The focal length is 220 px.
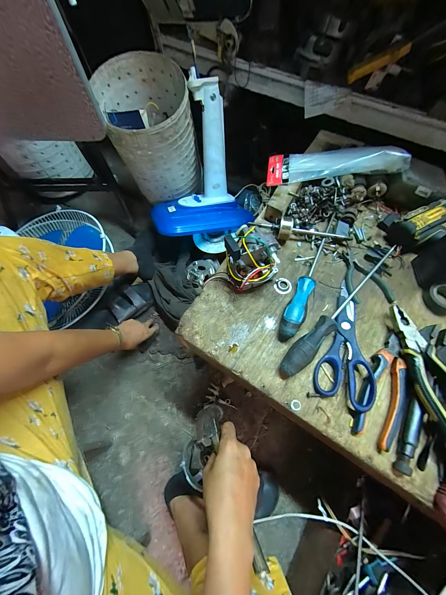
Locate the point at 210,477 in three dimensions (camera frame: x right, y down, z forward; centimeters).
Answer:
(-1.7, 23.4, 29.3)

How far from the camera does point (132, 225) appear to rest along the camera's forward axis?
2.756 ft

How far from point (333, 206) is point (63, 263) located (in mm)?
570

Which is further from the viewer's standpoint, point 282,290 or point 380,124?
point 380,124

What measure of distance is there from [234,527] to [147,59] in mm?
962

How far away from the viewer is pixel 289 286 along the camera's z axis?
1.334 ft

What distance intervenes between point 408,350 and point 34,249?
650 mm

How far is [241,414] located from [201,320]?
0.367 meters

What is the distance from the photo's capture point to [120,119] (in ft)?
2.037

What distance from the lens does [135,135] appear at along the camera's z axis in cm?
54.5

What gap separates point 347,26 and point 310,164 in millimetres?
252

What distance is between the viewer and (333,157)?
1.527ft

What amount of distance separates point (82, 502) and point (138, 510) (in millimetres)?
310

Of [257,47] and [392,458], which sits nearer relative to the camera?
[392,458]

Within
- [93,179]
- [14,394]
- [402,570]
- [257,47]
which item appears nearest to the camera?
[14,394]

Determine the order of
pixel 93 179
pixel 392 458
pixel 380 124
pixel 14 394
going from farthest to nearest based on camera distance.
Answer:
pixel 93 179 > pixel 380 124 > pixel 14 394 > pixel 392 458

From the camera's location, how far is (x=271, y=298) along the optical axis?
0.401 meters

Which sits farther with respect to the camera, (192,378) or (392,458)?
(192,378)

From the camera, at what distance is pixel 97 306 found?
699mm

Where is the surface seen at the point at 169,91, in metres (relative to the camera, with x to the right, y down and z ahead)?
(-0.156, -0.600, 0.655)

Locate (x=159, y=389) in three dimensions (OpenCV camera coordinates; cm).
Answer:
(-18.1, 26.2, 64.3)

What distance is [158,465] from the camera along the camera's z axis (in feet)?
1.853

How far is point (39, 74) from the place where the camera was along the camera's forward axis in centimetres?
45.5
